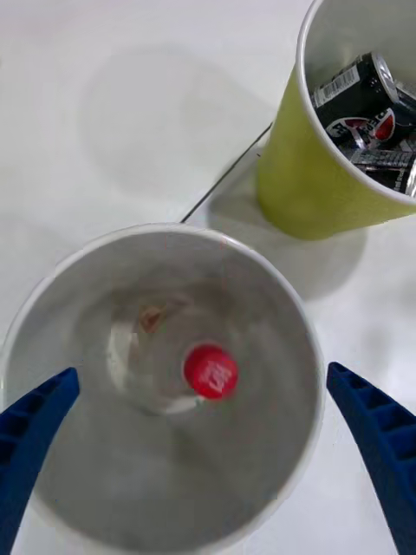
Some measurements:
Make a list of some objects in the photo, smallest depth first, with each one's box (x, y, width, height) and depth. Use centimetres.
1. white bucket: [3, 225, 321, 328]; 27.9 cm
2. black soda can: [341, 148, 75, 50]; 28.9 cm
3. black soda can: [311, 52, 88, 93]; 30.3 cm
4. yellow-green bucket: [257, 0, 159, 239]; 32.5 cm
5. clear plastic bottle: [107, 291, 131, 123]; 41.3 cm

